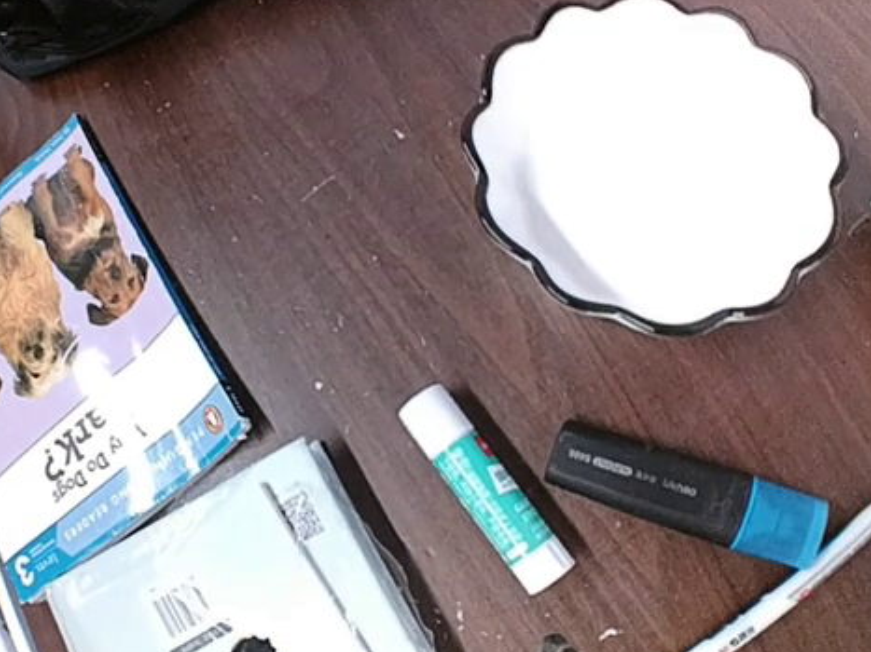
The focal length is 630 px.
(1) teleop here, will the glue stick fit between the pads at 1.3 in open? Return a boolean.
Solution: True
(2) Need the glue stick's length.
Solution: 3.2 in.
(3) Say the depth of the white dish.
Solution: 8.1 in.
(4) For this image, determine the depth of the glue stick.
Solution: 8.6 in.
